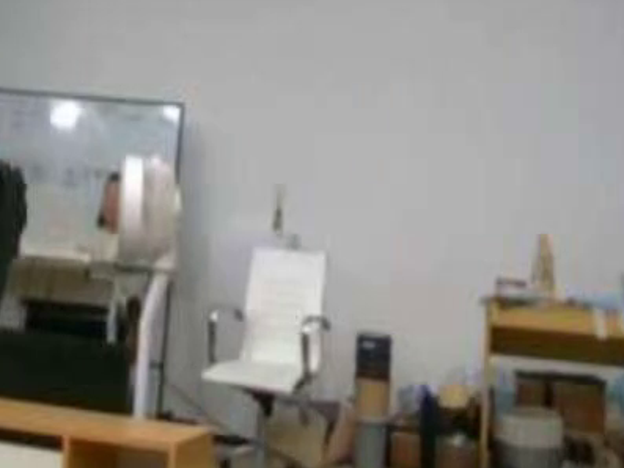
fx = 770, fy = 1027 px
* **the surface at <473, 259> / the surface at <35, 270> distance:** 270 centimetres.
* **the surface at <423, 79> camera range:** 504 centimetres.
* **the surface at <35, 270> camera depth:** 339 centimetres.
